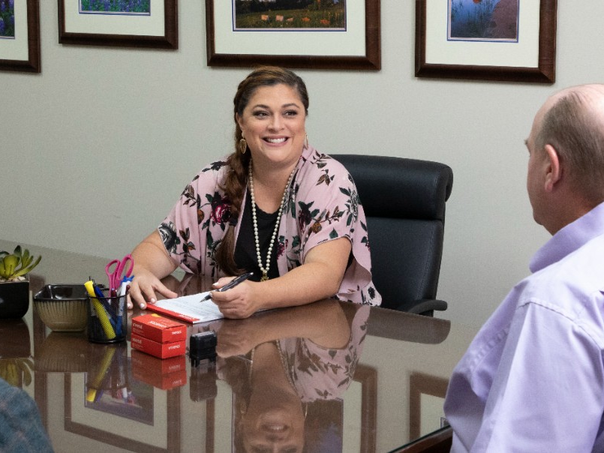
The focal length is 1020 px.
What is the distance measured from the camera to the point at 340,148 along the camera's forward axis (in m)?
3.86

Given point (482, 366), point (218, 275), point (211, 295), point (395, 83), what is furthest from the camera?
point (395, 83)

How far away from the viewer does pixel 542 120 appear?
154cm

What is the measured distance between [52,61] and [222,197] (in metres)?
2.02

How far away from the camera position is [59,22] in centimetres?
454

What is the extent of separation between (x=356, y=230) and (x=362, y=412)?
43.3 inches

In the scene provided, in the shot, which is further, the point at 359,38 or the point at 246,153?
the point at 359,38

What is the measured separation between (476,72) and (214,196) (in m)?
1.07

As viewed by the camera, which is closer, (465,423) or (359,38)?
(465,423)

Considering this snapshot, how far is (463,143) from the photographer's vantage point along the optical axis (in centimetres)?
353

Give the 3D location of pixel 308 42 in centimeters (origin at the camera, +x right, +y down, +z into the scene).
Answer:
(2, -70, 384)

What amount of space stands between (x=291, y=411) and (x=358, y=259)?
1.08 meters

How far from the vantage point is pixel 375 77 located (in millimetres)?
3705

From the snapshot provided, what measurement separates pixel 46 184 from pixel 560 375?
3833 millimetres

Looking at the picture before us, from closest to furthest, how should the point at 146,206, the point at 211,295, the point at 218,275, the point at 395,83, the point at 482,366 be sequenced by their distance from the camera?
the point at 482,366
the point at 211,295
the point at 218,275
the point at 395,83
the point at 146,206

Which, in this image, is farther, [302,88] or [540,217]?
[302,88]

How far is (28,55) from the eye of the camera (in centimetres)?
468

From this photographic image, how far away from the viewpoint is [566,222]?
1.56 meters

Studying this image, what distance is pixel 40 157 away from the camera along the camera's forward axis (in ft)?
15.8

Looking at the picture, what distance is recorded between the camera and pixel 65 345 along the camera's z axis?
213 cm

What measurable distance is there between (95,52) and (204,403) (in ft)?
9.84

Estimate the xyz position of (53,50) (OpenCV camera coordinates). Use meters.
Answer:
(-1.13, -0.80, 4.62)

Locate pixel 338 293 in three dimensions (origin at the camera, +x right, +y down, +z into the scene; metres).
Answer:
(0.10, 0.18, 2.77)
